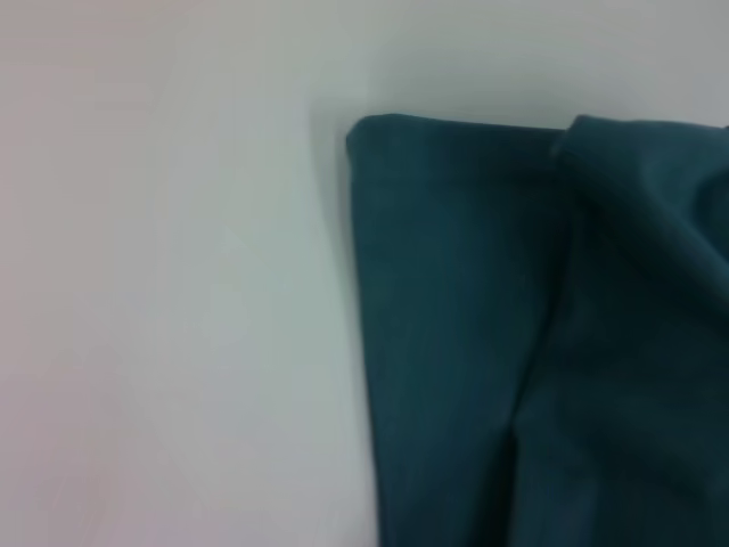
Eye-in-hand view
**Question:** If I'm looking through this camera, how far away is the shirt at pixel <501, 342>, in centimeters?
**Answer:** About 22.0 cm.

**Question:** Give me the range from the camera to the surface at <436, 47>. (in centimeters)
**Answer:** About 25.4 cm.

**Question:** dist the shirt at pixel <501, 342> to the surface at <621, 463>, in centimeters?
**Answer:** About 4.9 cm.

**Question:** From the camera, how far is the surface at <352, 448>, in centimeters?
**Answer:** About 19.2 cm.

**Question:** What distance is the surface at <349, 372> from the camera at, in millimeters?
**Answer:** About 198 mm.

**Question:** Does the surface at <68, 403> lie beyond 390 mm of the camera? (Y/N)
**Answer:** N.

